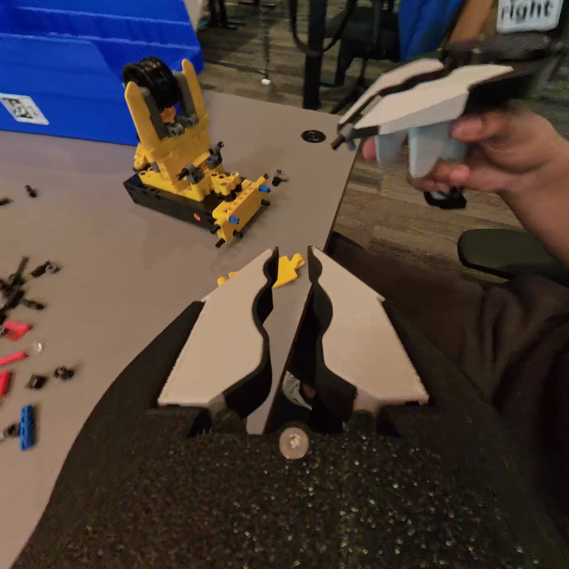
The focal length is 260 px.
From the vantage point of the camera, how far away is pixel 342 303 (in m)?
0.094

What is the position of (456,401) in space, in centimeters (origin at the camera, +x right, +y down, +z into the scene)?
(4.2, 2.8, 6.3)

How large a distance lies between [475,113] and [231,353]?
207 mm

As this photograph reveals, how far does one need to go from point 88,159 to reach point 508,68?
15.77 inches

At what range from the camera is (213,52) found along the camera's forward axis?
2657 mm

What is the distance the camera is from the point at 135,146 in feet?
1.089

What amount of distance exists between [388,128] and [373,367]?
5.54 inches

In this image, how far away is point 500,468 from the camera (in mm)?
51

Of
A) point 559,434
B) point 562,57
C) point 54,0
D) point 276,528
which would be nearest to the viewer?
point 276,528

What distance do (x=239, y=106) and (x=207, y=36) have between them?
365.1 centimetres

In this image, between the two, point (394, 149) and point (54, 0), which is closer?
point (394, 149)

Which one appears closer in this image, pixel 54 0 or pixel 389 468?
pixel 389 468

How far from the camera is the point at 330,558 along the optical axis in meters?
0.040

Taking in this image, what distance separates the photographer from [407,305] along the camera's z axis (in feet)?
1.010

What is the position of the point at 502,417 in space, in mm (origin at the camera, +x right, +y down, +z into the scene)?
(182, 110, 214)

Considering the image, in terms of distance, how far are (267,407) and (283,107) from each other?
0.425 metres

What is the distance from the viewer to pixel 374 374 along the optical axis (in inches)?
2.74

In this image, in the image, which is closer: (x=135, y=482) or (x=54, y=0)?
(x=135, y=482)

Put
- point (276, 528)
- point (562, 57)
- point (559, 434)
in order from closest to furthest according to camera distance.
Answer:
point (276, 528) < point (562, 57) < point (559, 434)

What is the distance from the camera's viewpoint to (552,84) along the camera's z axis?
94.21 inches

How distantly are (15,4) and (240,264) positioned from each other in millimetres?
551

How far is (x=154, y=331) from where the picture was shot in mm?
197

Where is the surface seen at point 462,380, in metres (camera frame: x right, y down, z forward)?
(0.047, 0.025, 0.067)
